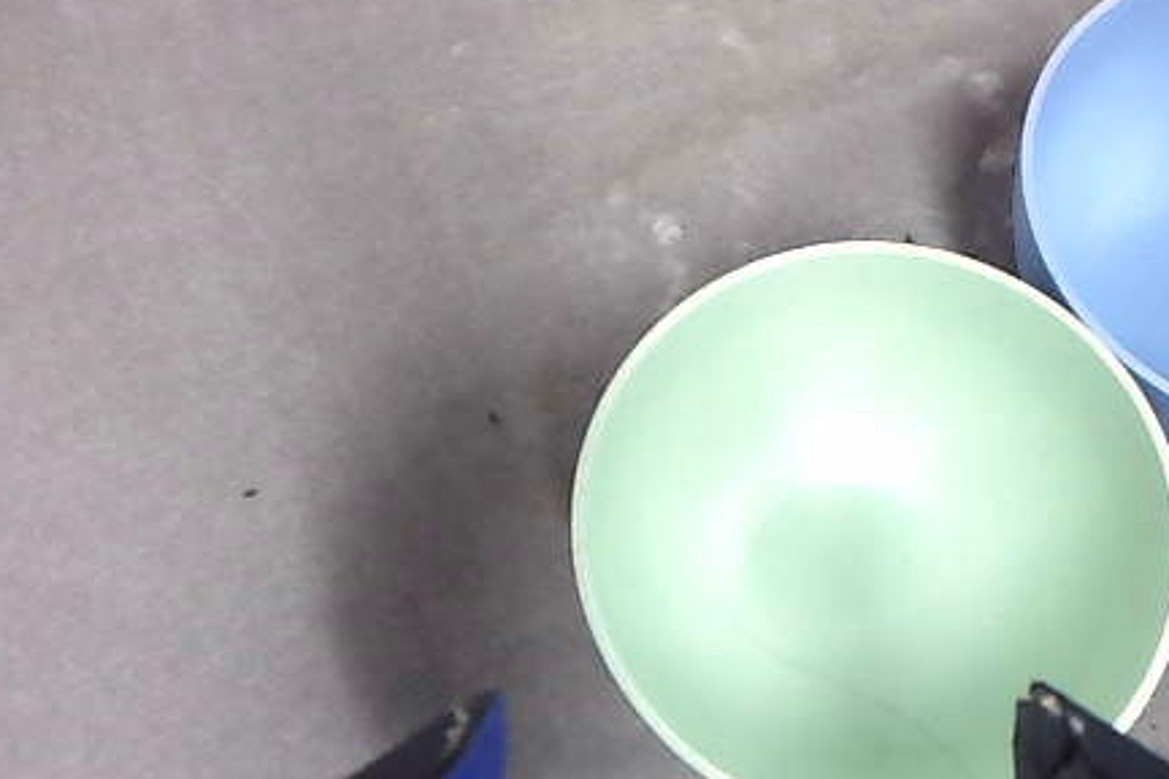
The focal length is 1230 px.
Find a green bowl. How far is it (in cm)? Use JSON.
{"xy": [880, 528], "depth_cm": 36.8}
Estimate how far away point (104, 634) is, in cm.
35.8
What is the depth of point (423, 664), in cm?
36.0
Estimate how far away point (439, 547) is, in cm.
37.1
